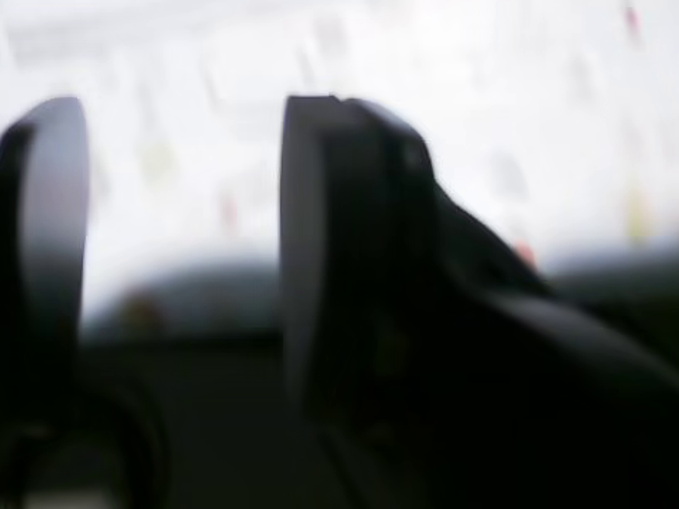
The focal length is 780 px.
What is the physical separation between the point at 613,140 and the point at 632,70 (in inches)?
0.96

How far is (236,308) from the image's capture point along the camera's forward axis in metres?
0.205

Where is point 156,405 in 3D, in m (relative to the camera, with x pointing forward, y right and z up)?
(0.196, -0.047, -0.038)

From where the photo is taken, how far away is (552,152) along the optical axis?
0.220 metres

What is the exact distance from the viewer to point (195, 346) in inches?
7.93

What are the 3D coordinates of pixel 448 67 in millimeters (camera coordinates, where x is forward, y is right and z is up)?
(234, 31, 55)

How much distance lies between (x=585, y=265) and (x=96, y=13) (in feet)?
0.567

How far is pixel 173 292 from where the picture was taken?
20.9 cm

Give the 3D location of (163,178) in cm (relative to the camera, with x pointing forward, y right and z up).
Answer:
(22.4, -5.2, 2.3)

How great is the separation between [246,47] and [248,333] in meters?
0.095

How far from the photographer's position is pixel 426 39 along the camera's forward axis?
0.783 feet

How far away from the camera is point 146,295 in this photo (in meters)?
0.209

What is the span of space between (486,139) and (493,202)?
0.020 m

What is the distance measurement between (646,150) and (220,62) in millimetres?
123

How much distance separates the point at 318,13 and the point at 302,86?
2.9 cm

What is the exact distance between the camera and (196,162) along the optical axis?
0.740ft

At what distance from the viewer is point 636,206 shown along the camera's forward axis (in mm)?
212

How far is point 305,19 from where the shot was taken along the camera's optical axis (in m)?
0.245
